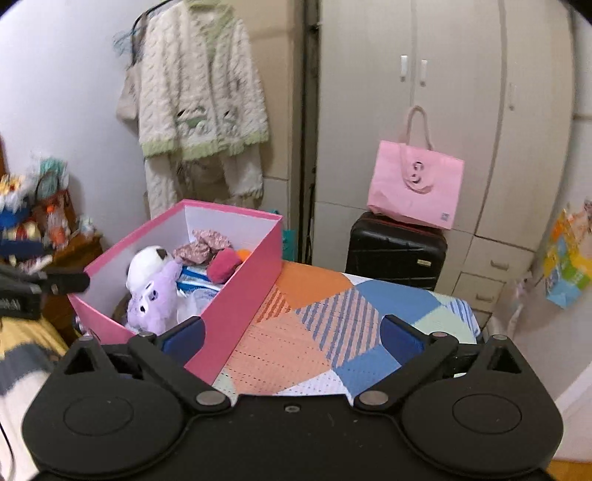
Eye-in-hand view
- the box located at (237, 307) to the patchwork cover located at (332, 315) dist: 15.1 centimetres
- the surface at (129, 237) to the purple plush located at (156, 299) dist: 14.1 centimetres
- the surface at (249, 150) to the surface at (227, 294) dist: 105.2 centimetres
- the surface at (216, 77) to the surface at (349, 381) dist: 106.5 centimetres
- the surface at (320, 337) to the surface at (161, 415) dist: 34.4 centimetres
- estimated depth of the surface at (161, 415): 4.5 centimetres
